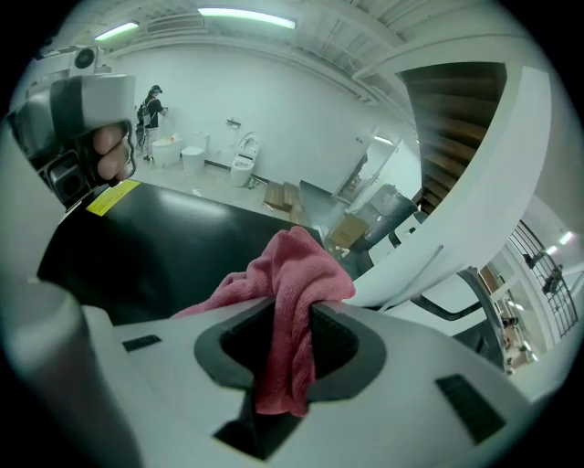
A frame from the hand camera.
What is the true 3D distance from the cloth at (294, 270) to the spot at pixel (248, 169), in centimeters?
Around 286cm

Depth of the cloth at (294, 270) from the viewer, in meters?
Around 0.11m

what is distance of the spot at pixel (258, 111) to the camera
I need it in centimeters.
Around 218cm

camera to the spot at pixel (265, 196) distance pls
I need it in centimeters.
Around 260cm

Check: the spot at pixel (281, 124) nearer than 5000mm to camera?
Yes

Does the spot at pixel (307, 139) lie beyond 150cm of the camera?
Yes

